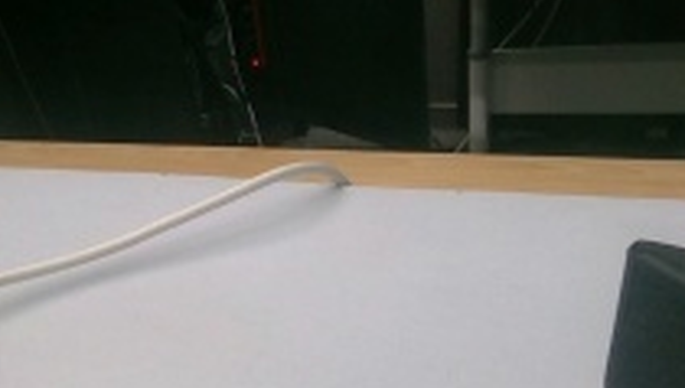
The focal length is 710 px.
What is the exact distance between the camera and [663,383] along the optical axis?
0.096 m

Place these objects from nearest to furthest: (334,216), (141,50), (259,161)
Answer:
(334,216)
(259,161)
(141,50)

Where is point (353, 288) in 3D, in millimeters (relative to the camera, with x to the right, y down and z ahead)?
(4, 45, 340)

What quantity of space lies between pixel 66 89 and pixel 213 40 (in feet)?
1.725

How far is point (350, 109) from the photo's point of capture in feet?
7.220

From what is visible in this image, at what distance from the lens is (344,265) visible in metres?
0.359

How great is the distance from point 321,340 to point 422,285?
0.199 feet

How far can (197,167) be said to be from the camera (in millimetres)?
524

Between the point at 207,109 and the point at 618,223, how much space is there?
167.5 centimetres

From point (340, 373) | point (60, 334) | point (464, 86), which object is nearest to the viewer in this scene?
point (340, 373)

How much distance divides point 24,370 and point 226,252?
12.5 centimetres

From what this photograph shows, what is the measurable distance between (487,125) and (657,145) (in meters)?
0.487

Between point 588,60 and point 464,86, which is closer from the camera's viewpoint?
point 588,60

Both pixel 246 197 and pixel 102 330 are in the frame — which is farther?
pixel 246 197

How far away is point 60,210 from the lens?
17.66 inches

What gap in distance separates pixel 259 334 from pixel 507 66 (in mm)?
1616

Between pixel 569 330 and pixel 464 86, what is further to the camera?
pixel 464 86

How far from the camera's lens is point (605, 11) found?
6.715ft

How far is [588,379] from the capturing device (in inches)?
10.74

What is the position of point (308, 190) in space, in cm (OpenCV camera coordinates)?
(-2.3, -0.2, 44.6)

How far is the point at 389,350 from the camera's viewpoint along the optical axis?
295 mm

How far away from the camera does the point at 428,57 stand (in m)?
2.117

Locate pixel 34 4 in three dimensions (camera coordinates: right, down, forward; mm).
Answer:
(-692, -429, 1519)
